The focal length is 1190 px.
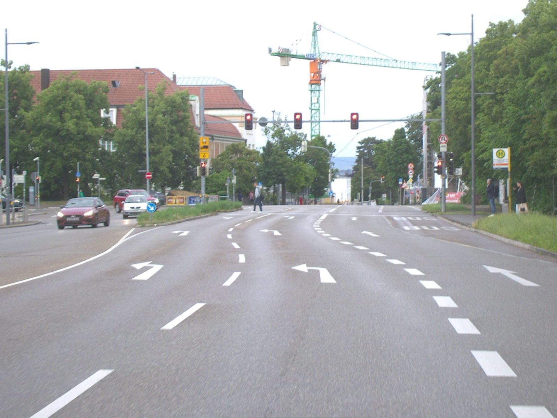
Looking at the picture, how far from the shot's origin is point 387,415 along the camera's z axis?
27.4 ft

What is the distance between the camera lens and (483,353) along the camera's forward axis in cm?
1172

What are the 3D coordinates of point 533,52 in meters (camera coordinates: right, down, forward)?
(13.64, -8.33, 63.63)

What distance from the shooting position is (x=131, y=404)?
8666 mm

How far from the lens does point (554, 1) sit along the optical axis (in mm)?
73913

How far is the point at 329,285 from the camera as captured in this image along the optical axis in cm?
1949

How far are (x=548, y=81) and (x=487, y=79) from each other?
18.3m

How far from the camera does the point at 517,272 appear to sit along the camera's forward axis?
75.8ft

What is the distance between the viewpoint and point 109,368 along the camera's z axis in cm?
1054

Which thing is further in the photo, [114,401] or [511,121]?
[511,121]

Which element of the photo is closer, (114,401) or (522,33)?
(114,401)

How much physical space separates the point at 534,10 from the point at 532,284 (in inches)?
2249

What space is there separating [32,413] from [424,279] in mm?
13473

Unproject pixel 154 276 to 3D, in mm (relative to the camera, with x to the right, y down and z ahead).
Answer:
(-2160, 1168, 20820)

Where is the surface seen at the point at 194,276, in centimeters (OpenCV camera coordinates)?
(-149, 118, 2112)

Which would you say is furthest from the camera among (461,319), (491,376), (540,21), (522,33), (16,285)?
(522,33)

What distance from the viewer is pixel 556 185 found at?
60935 mm

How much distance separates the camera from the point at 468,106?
75.0 meters

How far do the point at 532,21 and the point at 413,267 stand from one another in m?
42.9

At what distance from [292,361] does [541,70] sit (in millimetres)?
53838

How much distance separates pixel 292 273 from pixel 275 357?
432 inches

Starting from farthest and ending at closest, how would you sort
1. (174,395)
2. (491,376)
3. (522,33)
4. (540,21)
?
1. (522,33)
2. (540,21)
3. (491,376)
4. (174,395)

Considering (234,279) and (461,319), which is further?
(234,279)
